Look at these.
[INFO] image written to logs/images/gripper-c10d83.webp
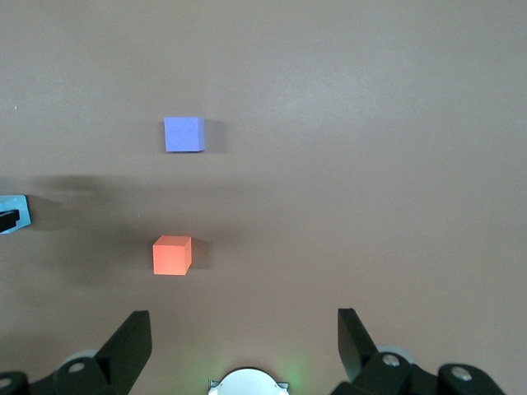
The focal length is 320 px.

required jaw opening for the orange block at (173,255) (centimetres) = 7.9
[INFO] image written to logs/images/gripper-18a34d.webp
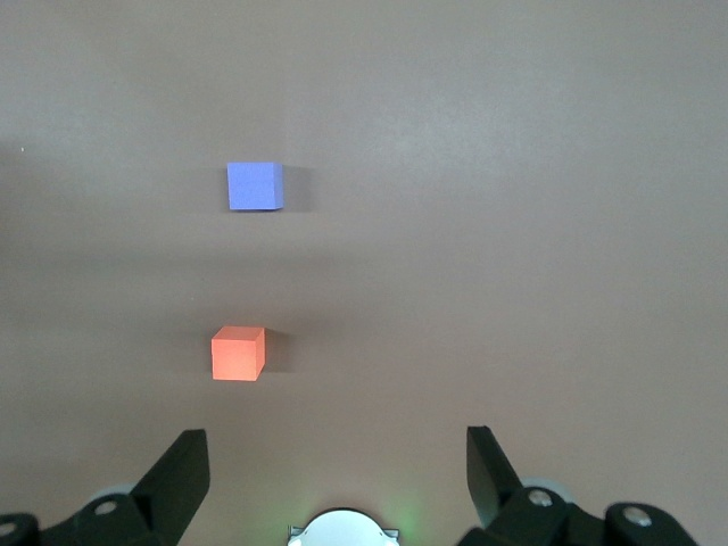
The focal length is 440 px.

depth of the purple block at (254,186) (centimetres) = 56.6
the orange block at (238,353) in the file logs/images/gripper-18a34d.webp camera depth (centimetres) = 61.1
